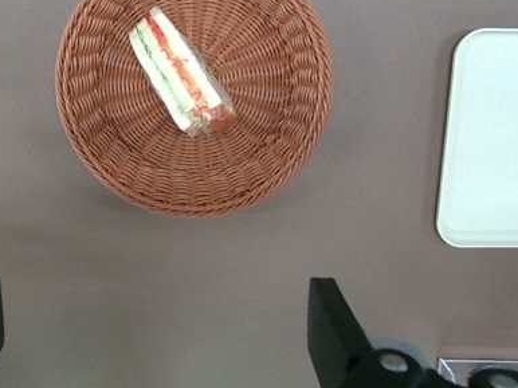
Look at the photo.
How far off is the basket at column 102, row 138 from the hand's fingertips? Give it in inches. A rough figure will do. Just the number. 17
